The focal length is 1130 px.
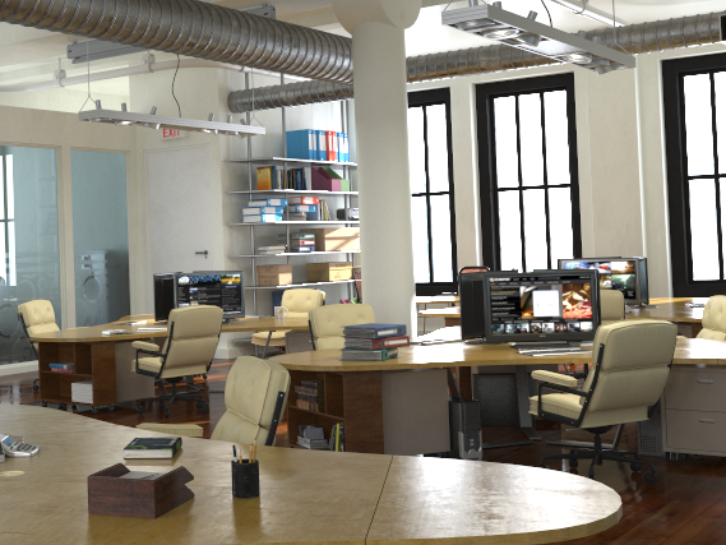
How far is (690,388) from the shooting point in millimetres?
8121

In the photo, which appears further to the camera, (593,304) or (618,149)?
(618,149)

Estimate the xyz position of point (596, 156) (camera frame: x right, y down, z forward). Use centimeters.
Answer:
(322, -165, 1679)

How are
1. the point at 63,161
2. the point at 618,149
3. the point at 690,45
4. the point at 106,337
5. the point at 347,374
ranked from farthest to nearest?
the point at 618,149 → the point at 63,161 → the point at 690,45 → the point at 106,337 → the point at 347,374

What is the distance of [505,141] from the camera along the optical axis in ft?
79.0

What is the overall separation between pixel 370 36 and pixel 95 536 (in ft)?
28.3

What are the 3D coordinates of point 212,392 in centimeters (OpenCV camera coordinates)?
(-161, 129, 1214)

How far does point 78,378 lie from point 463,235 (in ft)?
27.6

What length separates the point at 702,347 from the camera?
8.46 meters

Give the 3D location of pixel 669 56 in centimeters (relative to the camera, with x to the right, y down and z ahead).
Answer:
(413, -299, 1650)

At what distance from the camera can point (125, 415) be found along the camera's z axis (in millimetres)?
10504

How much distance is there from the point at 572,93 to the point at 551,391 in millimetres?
8316

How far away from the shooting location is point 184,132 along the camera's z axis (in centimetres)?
1588

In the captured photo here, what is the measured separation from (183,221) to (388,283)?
566 cm

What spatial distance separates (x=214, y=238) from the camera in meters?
15.8

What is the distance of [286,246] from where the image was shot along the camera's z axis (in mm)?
15913

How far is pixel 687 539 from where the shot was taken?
6.17 metres

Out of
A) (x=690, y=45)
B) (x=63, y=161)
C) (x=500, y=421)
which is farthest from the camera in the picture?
(x=63, y=161)

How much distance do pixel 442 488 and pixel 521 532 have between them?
0.59 metres

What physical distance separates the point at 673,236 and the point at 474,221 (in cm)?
283

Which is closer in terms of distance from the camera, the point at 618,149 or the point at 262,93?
the point at 262,93

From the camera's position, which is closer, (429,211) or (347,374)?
(347,374)

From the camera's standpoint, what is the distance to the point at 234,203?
15977 mm
